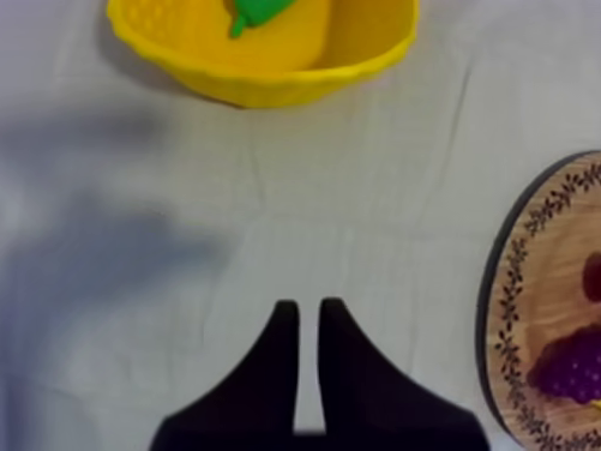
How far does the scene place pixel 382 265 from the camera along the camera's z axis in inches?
14.93

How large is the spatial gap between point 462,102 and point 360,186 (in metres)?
0.125

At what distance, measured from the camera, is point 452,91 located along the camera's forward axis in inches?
15.36

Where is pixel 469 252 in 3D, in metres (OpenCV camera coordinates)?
(0.147, 0.023, 0.387)

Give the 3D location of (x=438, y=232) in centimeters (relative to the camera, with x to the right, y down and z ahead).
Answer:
(11.7, 0.6, 38.5)

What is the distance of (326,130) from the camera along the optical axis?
14.92 inches

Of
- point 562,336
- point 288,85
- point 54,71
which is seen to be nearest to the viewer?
point 288,85

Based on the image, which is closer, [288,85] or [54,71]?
[288,85]

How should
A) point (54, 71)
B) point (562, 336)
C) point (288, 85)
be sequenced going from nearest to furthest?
1. point (288, 85)
2. point (54, 71)
3. point (562, 336)

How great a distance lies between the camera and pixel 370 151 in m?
0.382

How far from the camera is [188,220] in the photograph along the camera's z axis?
0.366 m

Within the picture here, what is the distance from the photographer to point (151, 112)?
1.195ft

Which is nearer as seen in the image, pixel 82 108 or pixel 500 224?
pixel 82 108

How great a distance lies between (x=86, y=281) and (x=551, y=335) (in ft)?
1.392

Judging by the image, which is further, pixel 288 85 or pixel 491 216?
pixel 491 216

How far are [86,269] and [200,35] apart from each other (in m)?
0.218

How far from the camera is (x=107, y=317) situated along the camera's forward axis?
356mm

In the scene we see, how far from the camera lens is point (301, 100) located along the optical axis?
0.346 metres

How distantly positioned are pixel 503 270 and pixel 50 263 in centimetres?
39.0

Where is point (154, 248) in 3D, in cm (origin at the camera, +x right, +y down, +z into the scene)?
(-11.8, 1.9, 36.2)

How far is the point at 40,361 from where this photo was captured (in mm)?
347

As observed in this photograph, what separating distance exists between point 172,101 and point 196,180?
71 mm

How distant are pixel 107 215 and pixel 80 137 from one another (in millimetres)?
72
